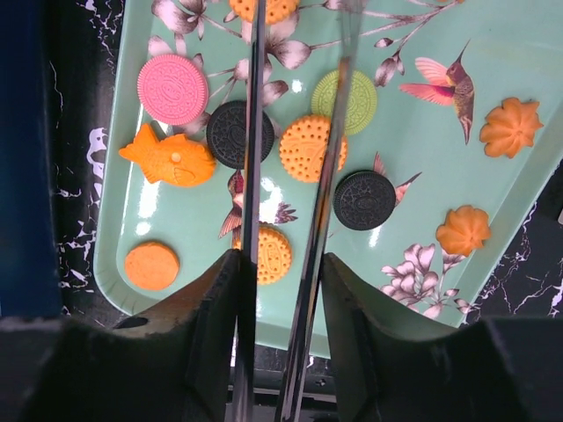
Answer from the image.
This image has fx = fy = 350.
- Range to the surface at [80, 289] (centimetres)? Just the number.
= 28.8
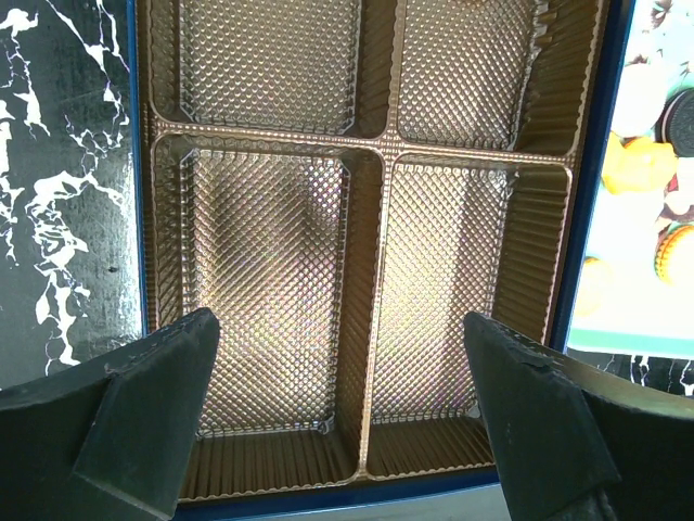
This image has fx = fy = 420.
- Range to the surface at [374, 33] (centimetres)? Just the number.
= 20.4
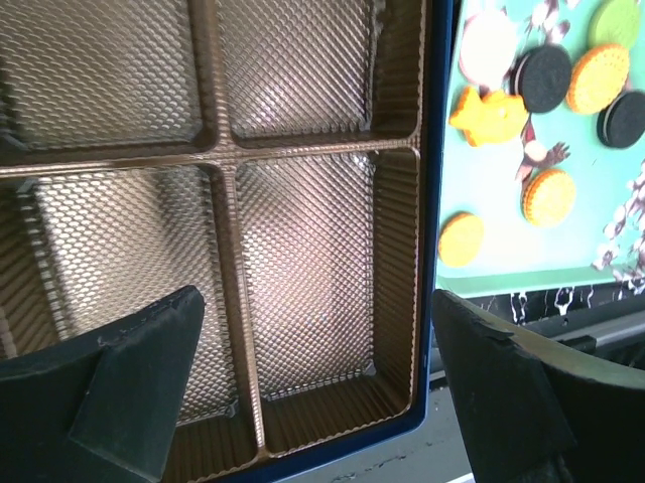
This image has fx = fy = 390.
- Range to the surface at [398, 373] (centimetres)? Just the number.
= 26.4
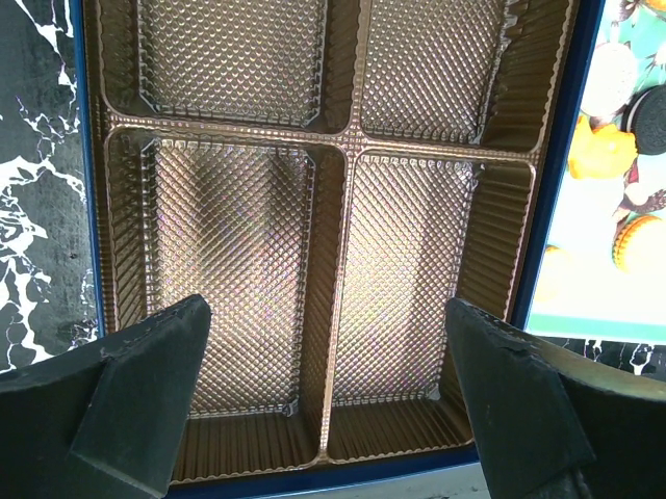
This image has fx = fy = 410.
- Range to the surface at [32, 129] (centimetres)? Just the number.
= 20.2
